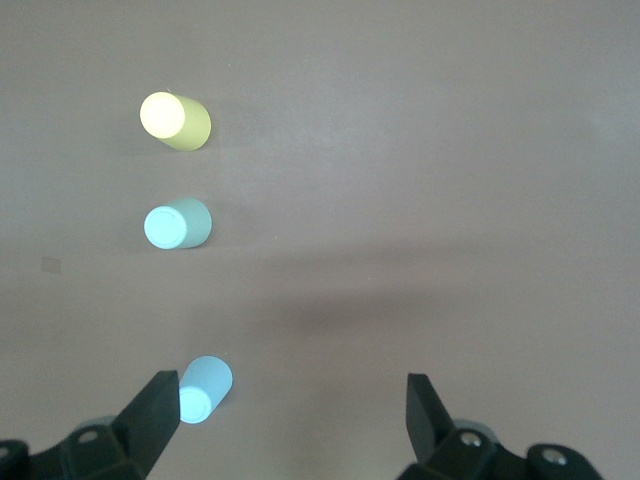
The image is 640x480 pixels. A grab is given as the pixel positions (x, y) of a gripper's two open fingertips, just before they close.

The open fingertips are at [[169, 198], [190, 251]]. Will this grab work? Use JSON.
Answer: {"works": true}

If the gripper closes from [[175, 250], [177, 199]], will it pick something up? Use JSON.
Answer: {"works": true}

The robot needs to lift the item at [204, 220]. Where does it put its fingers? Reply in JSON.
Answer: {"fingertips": [[169, 196], [186, 254]]}

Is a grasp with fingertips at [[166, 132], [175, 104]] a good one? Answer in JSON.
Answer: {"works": false, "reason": "too_narrow"}

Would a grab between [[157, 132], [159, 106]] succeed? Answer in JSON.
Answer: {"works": false, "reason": "too_narrow"}

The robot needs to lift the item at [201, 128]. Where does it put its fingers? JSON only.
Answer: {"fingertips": [[164, 150], [185, 90]]}

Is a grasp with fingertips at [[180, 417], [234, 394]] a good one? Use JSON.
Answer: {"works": true}

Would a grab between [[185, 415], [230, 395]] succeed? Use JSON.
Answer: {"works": true}

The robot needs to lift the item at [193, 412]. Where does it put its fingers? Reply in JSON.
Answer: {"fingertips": [[180, 391], [231, 393]]}

